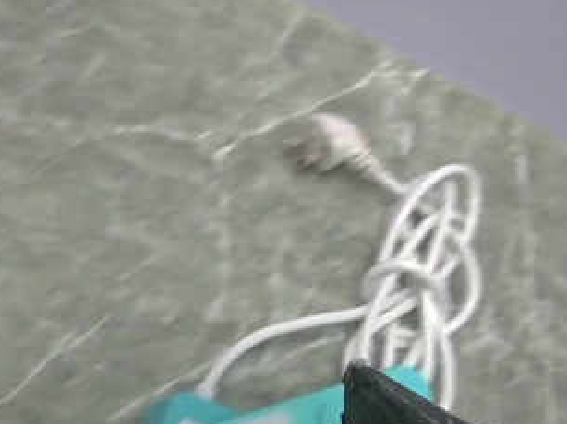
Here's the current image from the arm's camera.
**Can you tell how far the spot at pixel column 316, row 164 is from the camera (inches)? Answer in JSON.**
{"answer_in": 18.9}

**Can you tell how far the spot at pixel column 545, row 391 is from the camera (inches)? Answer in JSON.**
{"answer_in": 19.2}

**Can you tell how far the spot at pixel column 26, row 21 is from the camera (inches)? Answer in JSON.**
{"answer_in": 17.2}

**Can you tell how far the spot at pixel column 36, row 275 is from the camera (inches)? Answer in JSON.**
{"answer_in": 14.4}

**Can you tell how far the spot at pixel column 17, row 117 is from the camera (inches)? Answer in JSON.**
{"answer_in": 15.9}

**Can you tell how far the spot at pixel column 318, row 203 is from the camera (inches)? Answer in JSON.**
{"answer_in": 18.6}

